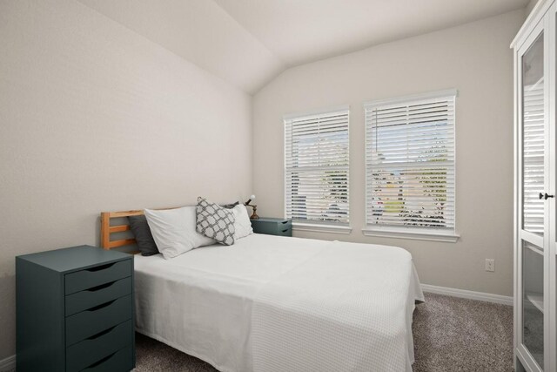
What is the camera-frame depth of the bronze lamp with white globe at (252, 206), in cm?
382.7
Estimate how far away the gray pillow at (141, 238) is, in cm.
233.6
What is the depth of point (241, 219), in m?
3.037
